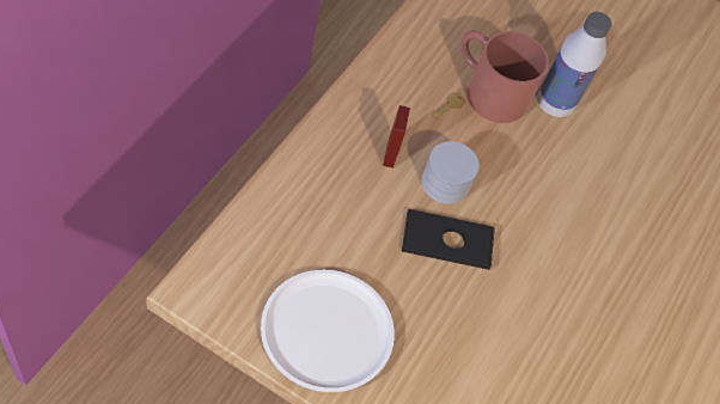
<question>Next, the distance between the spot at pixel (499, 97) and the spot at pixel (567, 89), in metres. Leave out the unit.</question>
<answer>0.089</answer>
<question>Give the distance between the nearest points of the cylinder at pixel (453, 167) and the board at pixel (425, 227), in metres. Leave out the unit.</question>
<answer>0.024</answer>
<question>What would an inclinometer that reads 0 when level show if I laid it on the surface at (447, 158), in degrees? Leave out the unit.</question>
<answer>0</answer>
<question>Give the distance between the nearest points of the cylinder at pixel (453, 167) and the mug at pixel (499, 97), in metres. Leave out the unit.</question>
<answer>0.090</answer>
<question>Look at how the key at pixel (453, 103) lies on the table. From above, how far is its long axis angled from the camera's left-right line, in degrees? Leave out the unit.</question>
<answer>42</answer>
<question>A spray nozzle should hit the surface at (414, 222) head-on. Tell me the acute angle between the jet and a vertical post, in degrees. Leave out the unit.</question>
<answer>0</answer>
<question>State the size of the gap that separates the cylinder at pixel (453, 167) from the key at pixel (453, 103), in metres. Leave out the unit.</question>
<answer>0.070</answer>
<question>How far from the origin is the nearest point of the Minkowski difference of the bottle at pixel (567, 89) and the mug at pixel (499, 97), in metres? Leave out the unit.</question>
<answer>0.013</answer>
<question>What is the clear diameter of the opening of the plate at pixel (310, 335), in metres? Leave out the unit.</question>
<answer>0.138</answer>
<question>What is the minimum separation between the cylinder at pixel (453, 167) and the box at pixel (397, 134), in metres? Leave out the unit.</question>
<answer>0.036</answer>
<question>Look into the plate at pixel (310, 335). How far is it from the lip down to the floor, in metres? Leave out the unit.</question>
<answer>0.009</answer>
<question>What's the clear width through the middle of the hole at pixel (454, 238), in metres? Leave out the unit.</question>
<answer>0.028</answer>
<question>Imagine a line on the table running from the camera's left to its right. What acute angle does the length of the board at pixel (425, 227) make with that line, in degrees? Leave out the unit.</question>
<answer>8</answer>
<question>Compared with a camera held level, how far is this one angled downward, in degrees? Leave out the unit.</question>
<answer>56</answer>
